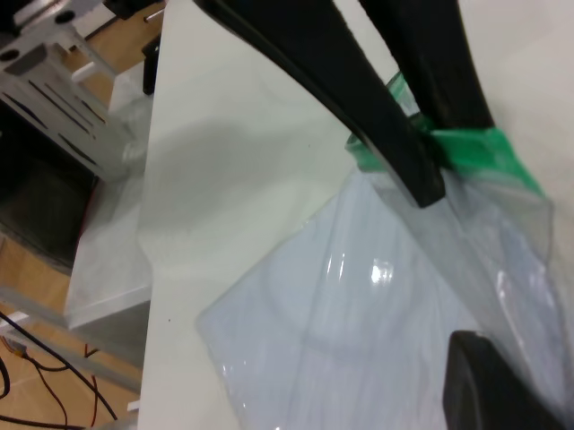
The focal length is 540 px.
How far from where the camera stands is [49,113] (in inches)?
34.44

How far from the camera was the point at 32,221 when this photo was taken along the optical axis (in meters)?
0.975

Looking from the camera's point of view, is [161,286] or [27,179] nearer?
[161,286]

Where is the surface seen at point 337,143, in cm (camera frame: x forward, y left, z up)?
(39.6, -4.0, 5.5)

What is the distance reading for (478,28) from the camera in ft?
1.247

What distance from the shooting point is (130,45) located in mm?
2098

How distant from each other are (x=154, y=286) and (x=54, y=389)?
117.5cm

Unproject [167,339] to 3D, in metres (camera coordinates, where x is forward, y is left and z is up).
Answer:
(0.393, 0.082, -0.087)

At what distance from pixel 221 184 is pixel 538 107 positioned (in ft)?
0.772

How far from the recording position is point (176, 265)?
425mm

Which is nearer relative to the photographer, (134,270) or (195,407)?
(195,407)

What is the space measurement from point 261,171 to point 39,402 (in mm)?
1291

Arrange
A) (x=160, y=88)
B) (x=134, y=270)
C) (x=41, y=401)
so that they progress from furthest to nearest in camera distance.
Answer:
(x=41, y=401) → (x=134, y=270) → (x=160, y=88)

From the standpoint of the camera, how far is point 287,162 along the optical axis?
16.25 inches

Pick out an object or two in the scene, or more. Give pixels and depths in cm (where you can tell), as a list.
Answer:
- bag [350, 313]
- metal rack [62, 80]: 90.2 cm
- pinched green zipper [490, 150]

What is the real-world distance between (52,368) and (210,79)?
0.747 metres

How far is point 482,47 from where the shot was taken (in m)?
0.370

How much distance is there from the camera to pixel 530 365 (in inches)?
4.67
